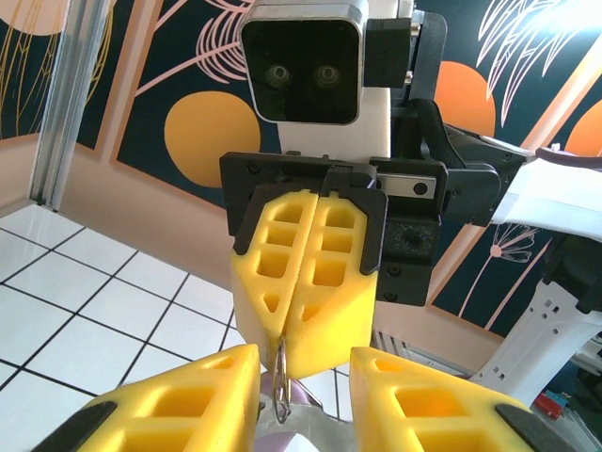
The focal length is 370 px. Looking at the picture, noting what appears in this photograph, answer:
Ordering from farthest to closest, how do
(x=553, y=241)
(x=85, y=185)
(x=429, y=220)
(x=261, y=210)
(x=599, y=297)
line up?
(x=85, y=185) → (x=553, y=241) → (x=599, y=297) → (x=429, y=220) → (x=261, y=210)

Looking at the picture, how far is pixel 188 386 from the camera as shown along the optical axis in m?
0.071

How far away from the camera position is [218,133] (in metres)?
0.677

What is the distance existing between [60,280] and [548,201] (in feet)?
1.966

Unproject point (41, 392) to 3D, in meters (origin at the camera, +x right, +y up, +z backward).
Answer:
(-0.274, -0.174, -0.392)

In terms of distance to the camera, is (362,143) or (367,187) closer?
(367,187)

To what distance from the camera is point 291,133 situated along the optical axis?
0.172 metres

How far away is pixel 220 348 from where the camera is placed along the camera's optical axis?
1.850 feet

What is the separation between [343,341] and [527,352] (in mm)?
409

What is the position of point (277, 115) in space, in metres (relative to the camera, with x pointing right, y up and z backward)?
(-0.009, 0.045, -0.150)

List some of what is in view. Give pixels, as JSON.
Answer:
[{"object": "keyring wire", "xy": [282, 364]}]

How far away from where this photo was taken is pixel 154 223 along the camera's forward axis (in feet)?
2.447

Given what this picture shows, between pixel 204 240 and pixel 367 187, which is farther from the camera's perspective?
pixel 204 240

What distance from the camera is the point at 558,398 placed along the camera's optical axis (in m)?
0.863

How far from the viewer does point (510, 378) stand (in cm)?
44.2

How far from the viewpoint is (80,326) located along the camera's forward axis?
0.483 meters

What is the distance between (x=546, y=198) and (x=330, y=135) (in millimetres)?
214

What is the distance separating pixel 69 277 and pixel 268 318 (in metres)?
0.547
